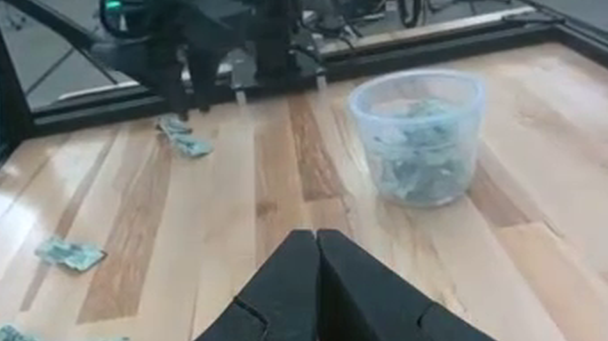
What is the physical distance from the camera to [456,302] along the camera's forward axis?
37.8 cm

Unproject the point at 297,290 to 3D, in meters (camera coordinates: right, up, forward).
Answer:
(-0.001, -0.016, 0.078)

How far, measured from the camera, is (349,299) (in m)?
0.080

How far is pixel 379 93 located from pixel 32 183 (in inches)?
15.80

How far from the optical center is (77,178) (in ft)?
2.056

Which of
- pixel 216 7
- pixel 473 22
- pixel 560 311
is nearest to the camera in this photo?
pixel 560 311

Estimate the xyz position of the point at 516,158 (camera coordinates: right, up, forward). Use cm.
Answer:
(18.5, 1.1, 52.2)

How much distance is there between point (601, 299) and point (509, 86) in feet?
1.156

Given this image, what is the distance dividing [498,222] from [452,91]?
0.379 ft

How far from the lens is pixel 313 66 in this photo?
2.496ft

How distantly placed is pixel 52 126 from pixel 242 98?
265mm

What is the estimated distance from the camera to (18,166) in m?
0.684

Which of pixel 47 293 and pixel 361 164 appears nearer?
pixel 47 293

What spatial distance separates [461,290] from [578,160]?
193 millimetres

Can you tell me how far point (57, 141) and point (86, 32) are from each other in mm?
148

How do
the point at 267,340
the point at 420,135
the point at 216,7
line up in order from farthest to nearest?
the point at 216,7 → the point at 420,135 → the point at 267,340

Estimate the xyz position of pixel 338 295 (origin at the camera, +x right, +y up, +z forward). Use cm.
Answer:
(0.5, -1.8, 8.4)

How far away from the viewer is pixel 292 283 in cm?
8.1

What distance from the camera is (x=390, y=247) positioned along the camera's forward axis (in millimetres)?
438

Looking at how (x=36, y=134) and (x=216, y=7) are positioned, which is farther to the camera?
(x=36, y=134)

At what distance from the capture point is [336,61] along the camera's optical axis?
0.794 metres

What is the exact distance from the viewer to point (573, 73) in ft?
2.193
